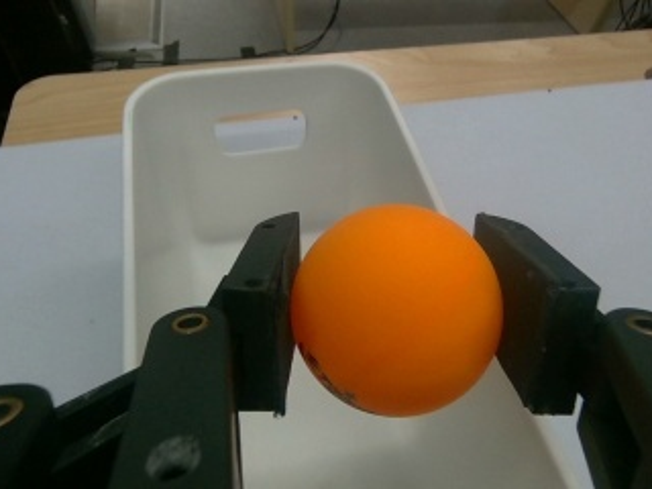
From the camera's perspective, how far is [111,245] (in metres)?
0.248

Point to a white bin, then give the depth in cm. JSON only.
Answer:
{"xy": [178, 192], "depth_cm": 21.0}

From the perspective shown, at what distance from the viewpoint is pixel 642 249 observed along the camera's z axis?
25.4 centimetres

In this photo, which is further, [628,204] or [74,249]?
[628,204]

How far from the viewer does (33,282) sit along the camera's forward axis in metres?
0.234

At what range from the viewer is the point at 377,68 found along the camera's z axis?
0.386 meters

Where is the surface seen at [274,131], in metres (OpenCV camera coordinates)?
(-0.035, -0.077, 0.303)

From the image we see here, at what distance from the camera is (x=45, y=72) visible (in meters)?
1.225

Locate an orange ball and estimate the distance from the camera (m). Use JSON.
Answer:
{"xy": [398, 308], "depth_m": 0.079}

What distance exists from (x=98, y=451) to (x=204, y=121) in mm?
154

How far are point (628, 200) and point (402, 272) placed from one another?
26.8cm

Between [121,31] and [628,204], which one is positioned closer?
[628,204]

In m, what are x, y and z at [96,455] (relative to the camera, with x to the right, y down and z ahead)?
(-0.033, 0.030, 0.064)

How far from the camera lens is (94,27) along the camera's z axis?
164.4 centimetres

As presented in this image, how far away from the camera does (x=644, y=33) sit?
43.7cm

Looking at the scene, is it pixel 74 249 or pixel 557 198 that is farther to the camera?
pixel 557 198

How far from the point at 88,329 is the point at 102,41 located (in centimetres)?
171.6

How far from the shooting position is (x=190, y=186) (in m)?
0.214

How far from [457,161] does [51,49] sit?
4.410ft
